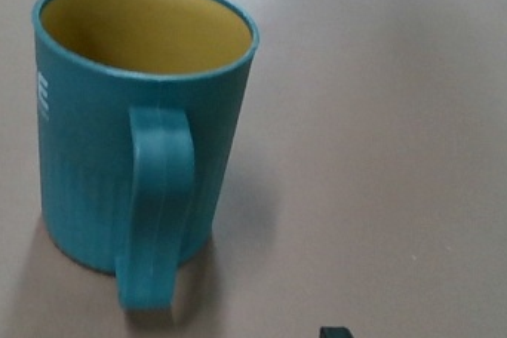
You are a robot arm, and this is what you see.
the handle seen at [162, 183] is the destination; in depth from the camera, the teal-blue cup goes closer
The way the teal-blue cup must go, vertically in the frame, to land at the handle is down.
